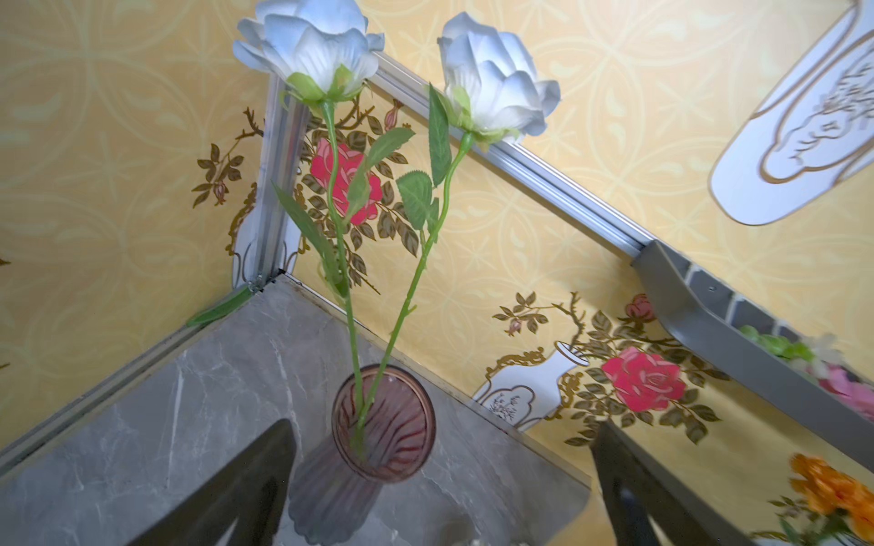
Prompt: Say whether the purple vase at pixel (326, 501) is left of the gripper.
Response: Yes.

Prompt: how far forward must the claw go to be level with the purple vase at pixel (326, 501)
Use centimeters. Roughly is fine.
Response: Approximately 12 centimeters.

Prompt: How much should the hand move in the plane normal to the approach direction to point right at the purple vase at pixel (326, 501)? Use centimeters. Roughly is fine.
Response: Left: 12 centimeters / down: 26 centimeters.

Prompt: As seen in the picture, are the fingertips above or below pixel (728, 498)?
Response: Above.

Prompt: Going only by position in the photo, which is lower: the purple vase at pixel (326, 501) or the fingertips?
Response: The purple vase at pixel (326, 501).

